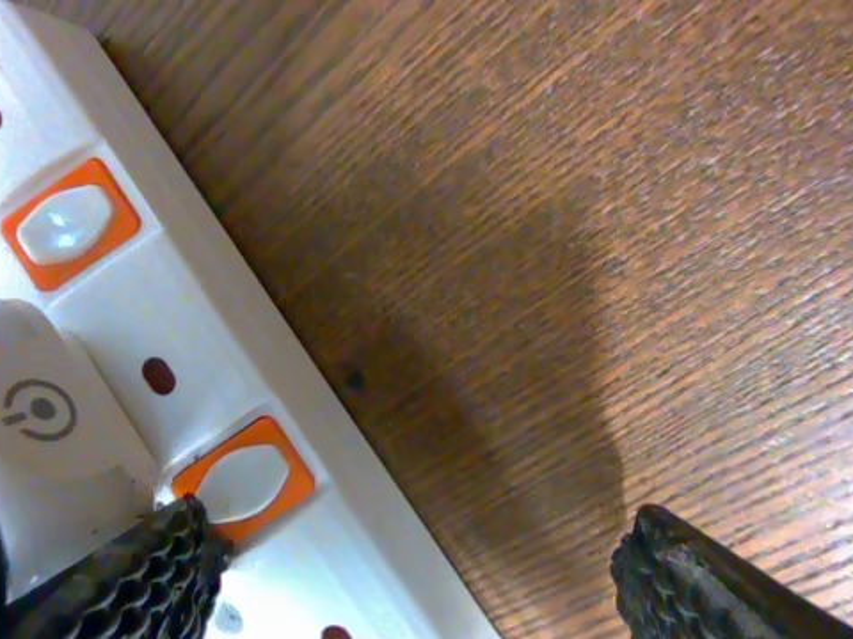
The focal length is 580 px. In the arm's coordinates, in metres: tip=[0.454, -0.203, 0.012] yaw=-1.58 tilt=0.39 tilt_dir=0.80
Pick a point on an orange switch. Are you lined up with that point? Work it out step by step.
Orange switch: pixel (242, 480)
Going straight down, the gripper lands at: (449, 483)
Offset right in the picture ≈ -0.030 m
Offset up in the picture ≈ 0.007 m
Picture right, in the arm's axes = (cos(yaw), sin(yaw)) = (cos(-1.58), sin(-1.58)) = (-0.009, -1.000)
Picture up, in the arm's axes = (-sin(yaw), cos(yaw)) = (1.000, -0.009)
Move = offset right * picture right + offset up * picture up = -0.030 * (-0.009, -1.000) + 0.007 * (1.000, -0.009) = (0.007, 0.030) m
Goal = tip + move = (0.454, -0.203) + (0.007, 0.030) = (0.461, -0.173) m
Length of the move = sqrt(0.007^2 + 0.030^2) = 0.031 m
Lined up (within 0.02 m)? 0.031 >= 0.02, so no
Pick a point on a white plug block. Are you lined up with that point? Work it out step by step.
White plug block: pixel (29, 418)
Going straight down, the gripper lands at: (449, 483)
Offset right in the picture ≈ -0.045 m
Offset up in the picture ≈ 0.025 m
Picture right, in the arm's axes = (cos(yaw), sin(yaw)) = (cos(-1.58), sin(-1.58)) = (-0.009, -1.000)
Picture up, in the arm's axes = (-sin(yaw), cos(yaw)) = (1.000, -0.009)
Move = offset right * picture right + offset up * picture up = -0.045 * (-0.009, -1.000) + 0.025 * (1.000, -0.009) = (0.025, 0.045) m
Goal = tip + move = (0.454, -0.203) + (0.025, 0.045) = (0.479, -0.158) m
Length of the move = sqrt(0.025^2 + 0.045^2) = 0.051 m
Lined up (within 0.02 m)? 0.051 >= 0.02, so no
